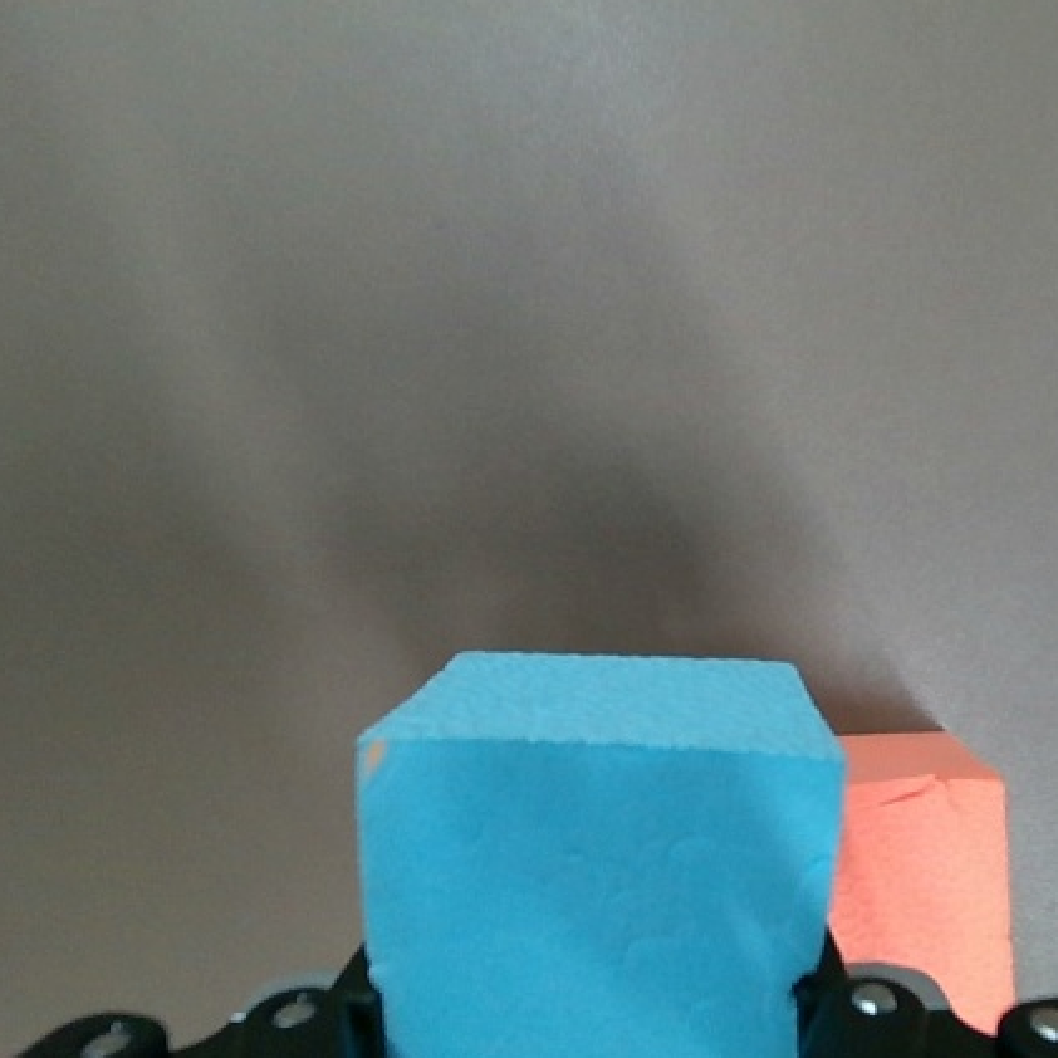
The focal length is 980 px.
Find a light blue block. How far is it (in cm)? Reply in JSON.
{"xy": [599, 833], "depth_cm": 11.1}
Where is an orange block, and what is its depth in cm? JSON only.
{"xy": [923, 863], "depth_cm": 20.0}
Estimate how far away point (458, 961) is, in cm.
11.3
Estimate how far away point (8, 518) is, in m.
0.283
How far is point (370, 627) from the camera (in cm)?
27.2
